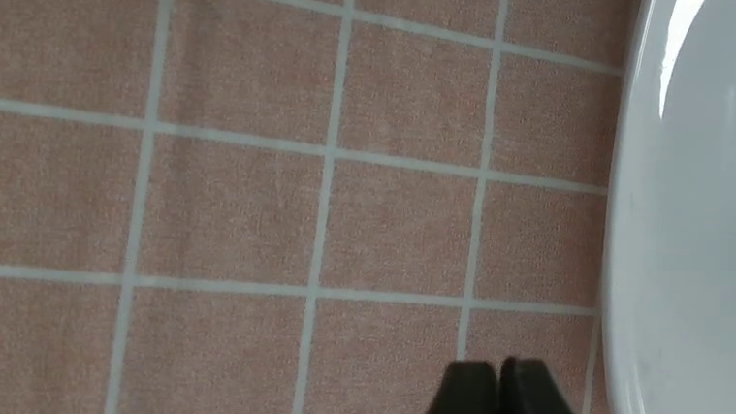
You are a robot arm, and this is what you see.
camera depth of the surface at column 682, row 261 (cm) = 28
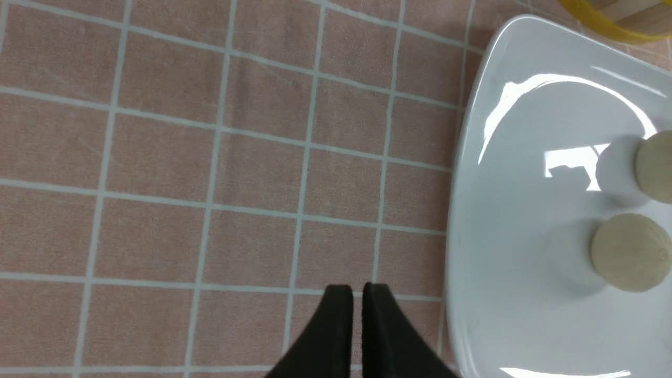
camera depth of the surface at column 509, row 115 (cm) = 30
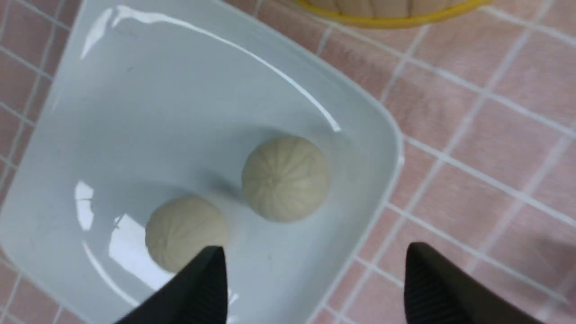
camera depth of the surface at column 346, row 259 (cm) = 24
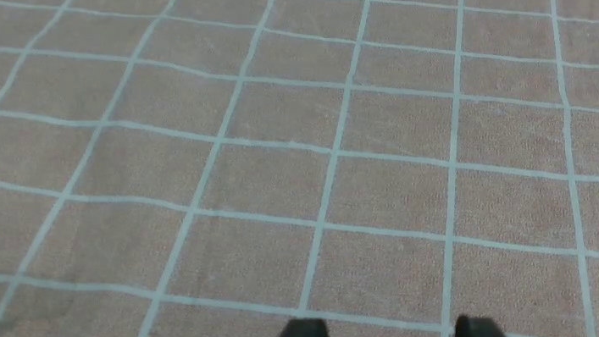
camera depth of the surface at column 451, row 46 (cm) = 37
